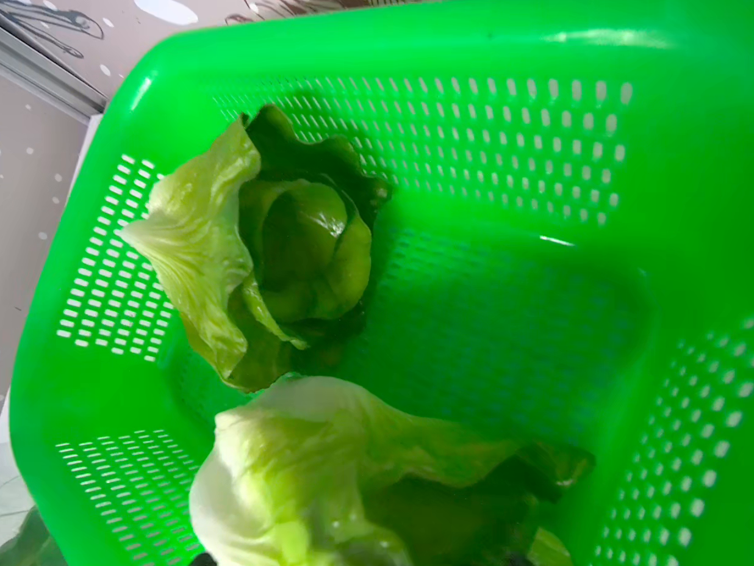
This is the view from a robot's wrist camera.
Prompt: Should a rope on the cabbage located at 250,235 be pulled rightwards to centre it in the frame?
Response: yes

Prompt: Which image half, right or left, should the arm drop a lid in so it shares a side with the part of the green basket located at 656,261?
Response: right

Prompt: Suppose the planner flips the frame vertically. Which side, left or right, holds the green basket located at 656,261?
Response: right

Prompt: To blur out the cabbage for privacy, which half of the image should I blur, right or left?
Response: left

